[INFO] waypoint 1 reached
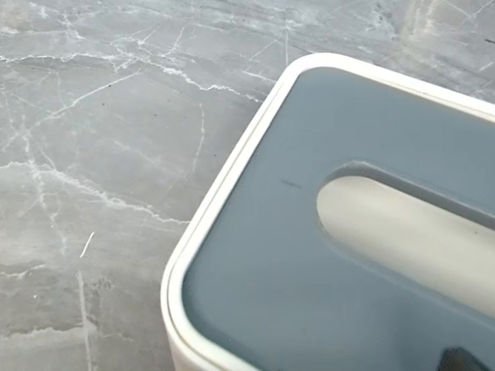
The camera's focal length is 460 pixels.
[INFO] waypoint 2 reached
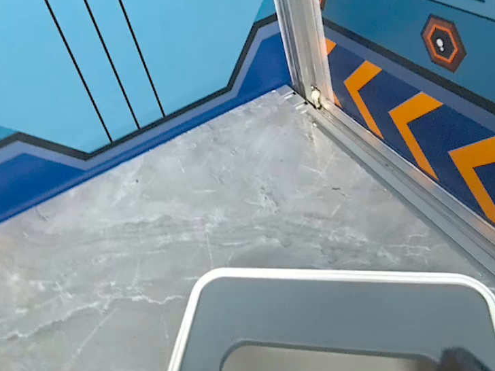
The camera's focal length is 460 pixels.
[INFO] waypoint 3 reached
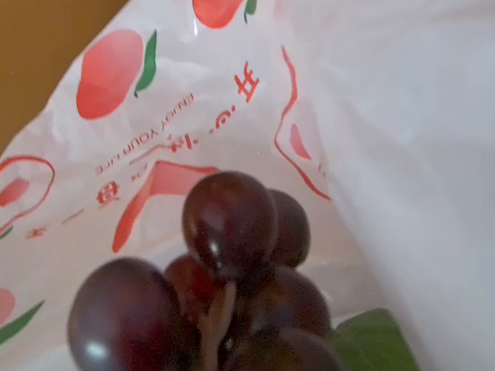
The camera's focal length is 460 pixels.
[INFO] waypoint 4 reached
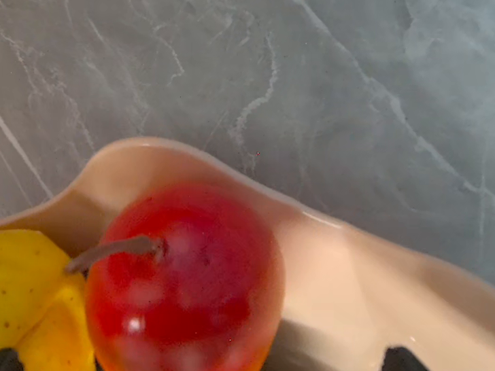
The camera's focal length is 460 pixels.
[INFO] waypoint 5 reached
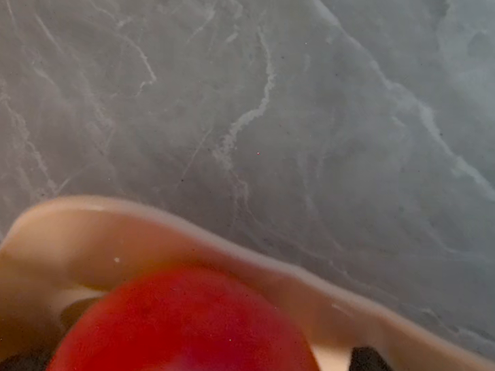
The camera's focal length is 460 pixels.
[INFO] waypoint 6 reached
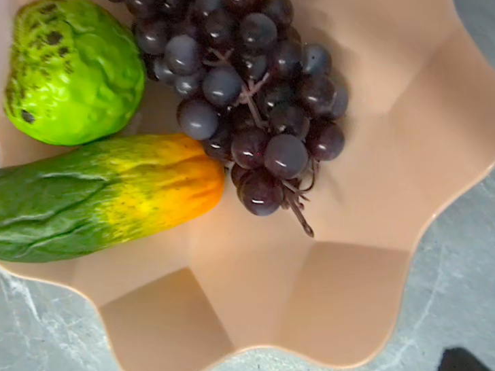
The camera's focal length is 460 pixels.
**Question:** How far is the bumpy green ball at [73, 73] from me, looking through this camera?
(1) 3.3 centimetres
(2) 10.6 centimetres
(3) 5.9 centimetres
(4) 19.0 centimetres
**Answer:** (4)

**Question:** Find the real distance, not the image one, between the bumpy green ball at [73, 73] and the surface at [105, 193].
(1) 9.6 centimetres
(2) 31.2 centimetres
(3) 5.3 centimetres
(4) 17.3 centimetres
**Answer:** (3)

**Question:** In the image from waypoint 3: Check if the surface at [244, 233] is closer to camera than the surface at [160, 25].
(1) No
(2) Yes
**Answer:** (2)

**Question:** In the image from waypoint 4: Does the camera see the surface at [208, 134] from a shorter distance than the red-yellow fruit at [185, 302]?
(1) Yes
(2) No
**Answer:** (2)

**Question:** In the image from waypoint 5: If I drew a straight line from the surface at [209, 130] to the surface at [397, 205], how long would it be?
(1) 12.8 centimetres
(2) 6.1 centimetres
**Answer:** (2)

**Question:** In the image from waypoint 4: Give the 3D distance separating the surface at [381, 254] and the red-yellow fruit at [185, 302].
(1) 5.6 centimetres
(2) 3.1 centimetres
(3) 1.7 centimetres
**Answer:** (1)

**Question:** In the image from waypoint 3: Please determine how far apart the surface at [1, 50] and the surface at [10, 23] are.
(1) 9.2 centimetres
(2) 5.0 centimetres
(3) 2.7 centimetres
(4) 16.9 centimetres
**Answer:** (3)

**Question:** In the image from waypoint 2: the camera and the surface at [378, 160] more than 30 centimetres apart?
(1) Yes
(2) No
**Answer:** (1)

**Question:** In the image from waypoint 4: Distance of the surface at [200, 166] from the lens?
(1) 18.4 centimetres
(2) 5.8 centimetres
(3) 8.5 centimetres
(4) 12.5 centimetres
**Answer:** (4)

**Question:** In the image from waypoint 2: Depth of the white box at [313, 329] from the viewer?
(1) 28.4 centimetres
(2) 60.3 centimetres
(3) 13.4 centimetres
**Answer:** (1)

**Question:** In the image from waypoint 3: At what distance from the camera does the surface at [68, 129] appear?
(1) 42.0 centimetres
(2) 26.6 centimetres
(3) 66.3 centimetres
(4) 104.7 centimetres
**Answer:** (2)

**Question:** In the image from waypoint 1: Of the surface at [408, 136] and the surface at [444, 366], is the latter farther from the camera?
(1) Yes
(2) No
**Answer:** (2)

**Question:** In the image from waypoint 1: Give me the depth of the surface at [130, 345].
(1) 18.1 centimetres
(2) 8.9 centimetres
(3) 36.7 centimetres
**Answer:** (1)

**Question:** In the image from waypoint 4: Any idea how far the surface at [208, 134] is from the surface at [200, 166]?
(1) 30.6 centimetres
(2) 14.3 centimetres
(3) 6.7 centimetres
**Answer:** (3)

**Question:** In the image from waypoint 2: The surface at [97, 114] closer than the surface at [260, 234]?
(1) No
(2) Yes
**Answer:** (1)

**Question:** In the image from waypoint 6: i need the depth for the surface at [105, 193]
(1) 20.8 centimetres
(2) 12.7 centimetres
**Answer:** (1)

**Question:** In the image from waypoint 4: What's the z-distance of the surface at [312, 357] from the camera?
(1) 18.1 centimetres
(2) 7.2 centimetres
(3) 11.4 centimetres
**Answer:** (1)

